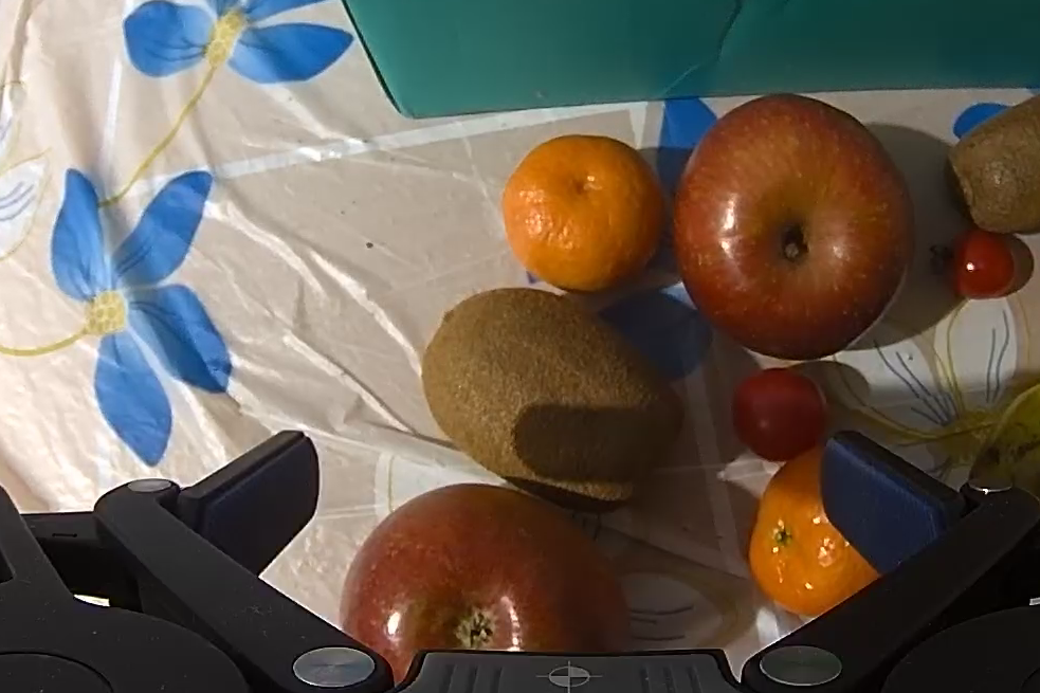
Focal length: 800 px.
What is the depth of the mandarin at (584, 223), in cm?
21.6
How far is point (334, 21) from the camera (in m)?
0.275
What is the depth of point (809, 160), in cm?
18.3
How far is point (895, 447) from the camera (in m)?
0.211
